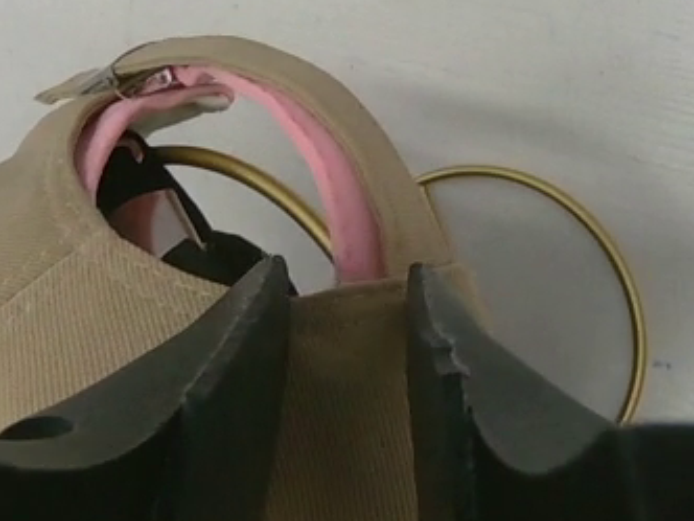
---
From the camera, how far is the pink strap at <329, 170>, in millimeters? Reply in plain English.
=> Its depth is about 160 millimetres.
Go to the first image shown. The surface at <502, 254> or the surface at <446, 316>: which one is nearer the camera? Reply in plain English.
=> Should be the surface at <446, 316>.
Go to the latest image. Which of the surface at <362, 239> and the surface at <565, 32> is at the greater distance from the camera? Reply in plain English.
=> The surface at <565, 32> is further away.
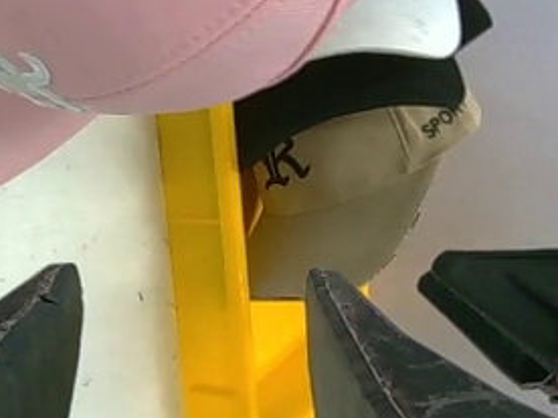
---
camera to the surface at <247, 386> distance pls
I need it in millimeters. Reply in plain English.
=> 541 millimetres or so.
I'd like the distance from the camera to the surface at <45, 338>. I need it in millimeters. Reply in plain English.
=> It's about 123 millimetres away.
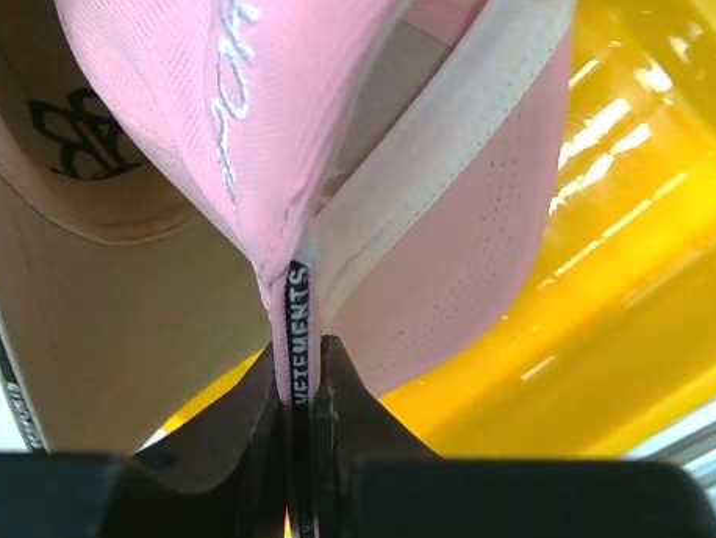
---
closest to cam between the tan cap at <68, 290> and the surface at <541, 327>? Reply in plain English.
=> The tan cap at <68, 290> sits closer.
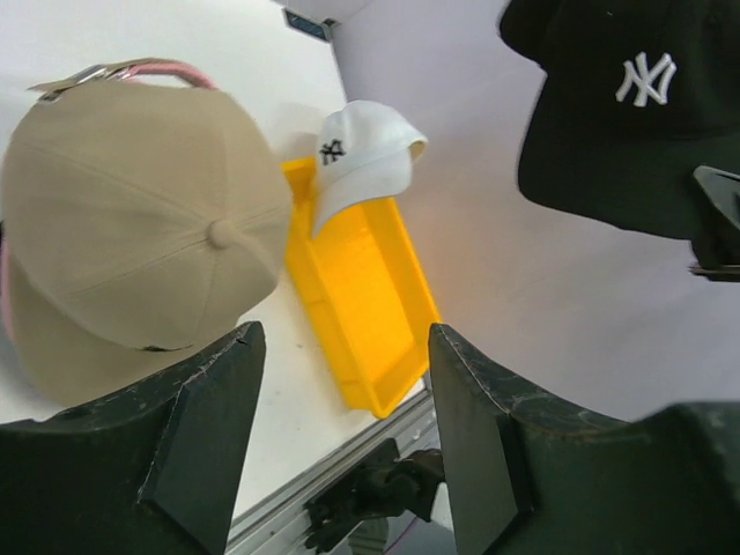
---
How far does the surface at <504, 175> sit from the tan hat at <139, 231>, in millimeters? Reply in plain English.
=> 643 millimetres or so.
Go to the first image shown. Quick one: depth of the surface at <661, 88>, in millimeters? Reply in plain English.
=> Roughly 302 millimetres from the viewpoint.
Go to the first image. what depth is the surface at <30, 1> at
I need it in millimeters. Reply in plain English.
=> I'd say 489 millimetres.
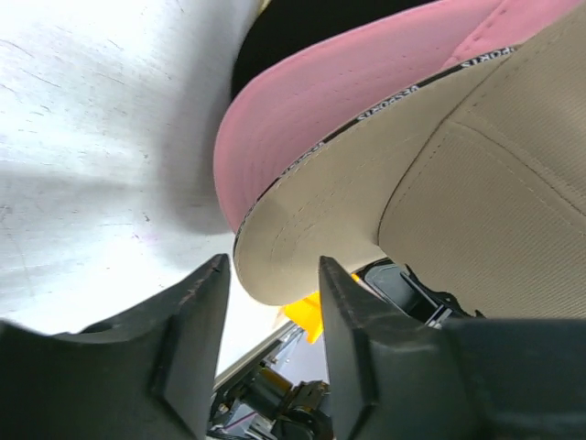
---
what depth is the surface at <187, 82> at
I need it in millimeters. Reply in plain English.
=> It's roughly 156 millimetres from the lens.
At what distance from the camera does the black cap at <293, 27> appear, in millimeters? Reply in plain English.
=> That's 167 millimetres.
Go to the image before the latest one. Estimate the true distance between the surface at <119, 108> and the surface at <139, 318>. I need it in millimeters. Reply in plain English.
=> Close to 122 millimetres.
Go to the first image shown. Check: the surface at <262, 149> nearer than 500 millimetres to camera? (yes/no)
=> yes
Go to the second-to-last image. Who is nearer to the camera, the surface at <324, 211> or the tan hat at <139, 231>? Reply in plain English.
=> It looks like the tan hat at <139, 231> is nearer.
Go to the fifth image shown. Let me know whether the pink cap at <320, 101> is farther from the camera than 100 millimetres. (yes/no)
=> yes
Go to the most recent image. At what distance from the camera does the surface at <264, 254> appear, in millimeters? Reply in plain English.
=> I'd say 161 millimetres.
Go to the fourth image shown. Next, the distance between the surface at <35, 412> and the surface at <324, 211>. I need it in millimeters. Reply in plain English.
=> Around 356 millimetres, point to point.
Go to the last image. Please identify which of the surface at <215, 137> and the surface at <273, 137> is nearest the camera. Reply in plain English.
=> Closer: the surface at <273, 137>
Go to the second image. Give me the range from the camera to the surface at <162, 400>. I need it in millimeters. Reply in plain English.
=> It's about 556 millimetres away.
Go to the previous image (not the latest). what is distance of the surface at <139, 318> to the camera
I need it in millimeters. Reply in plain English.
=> Around 270 millimetres.
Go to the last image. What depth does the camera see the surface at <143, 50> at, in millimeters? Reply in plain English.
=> Its depth is about 129 millimetres.
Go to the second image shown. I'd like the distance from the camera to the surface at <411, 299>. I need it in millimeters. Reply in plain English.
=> The camera is 797 millimetres from the surface at <411, 299>.
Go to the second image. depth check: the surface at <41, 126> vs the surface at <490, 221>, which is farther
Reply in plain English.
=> I think the surface at <490, 221>.
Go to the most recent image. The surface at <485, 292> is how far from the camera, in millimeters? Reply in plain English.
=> It's roughly 145 millimetres from the lens.
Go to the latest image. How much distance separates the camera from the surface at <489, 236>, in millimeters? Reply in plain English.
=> About 130 millimetres.
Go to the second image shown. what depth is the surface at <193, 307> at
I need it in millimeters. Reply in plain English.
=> 554 millimetres or so.
